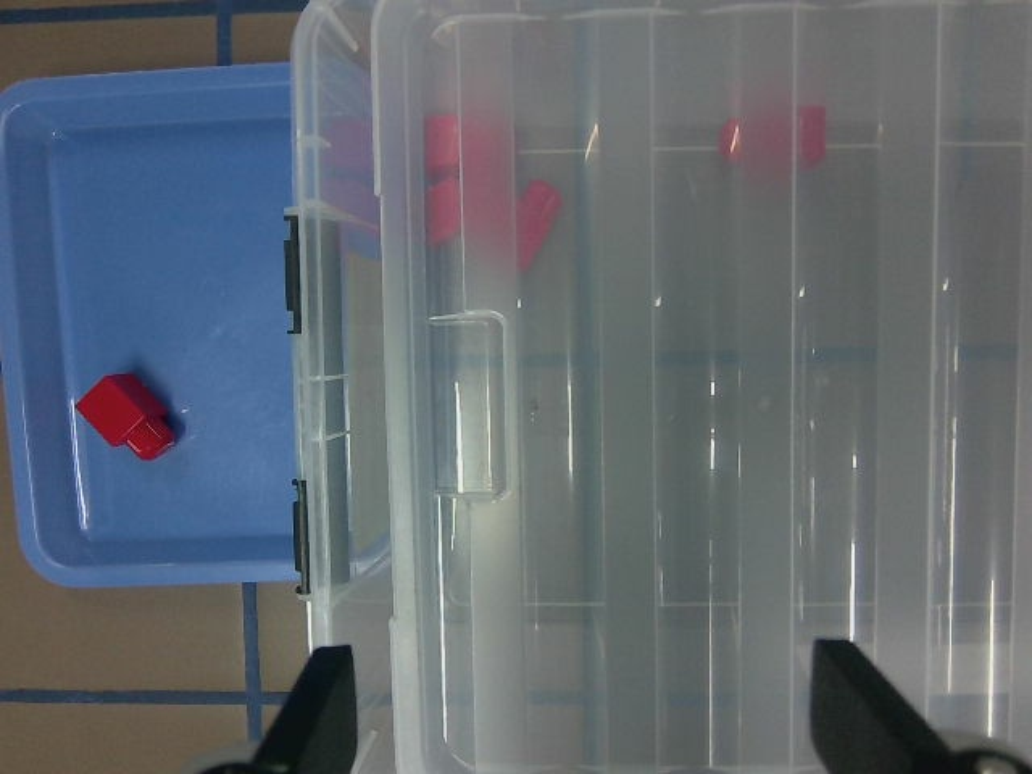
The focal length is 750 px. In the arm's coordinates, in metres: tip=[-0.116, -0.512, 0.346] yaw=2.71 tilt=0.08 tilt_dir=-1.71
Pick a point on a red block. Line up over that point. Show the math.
Red block: at (126, 413)
Where the gripper would land: (555, 457)
Error right in the image ≈ -0.274 m
Error up in the image ≈ 0.037 m
Image right, in the arm's axes = (cos(yaw), sin(yaw)) = (cos(2.71), sin(2.71)) = (-0.908, 0.418)
Image up, in the arm's axes = (-sin(yaw), cos(yaw)) = (-0.418, -0.908)
Move = error right × image right + error up × image up = -0.274 × (-0.908, 0.418) + 0.037 × (-0.418, -0.908) = (0.233, -0.148) m
Target = tip + move = (-0.116, -0.512) + (0.233, -0.148) = (0.117, -0.660) m
Distance to move = √(0.233² + (-0.148)²) = 0.276 m
Lined up to begin with (within 0.02 m)? 0.276 ≥ 0.02, so no
